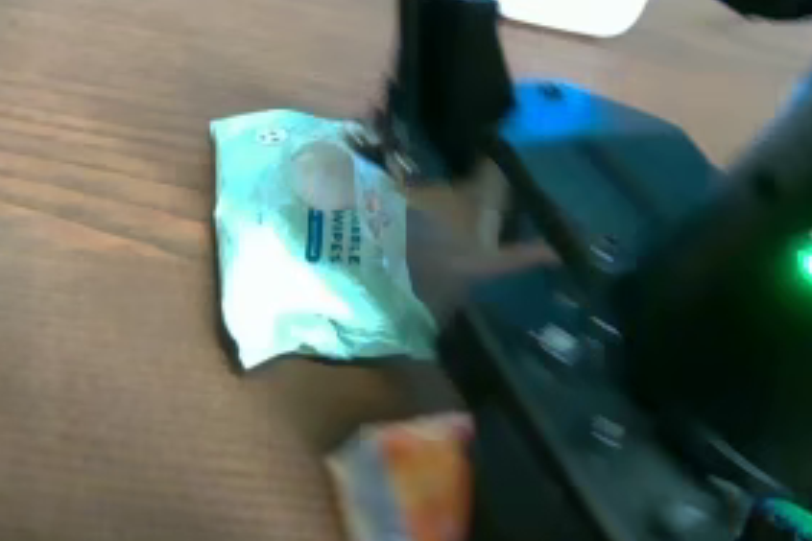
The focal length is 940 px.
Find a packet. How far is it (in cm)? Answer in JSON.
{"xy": [315, 289], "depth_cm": 29.9}
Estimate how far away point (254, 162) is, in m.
0.333
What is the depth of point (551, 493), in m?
0.144
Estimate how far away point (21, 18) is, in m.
0.398
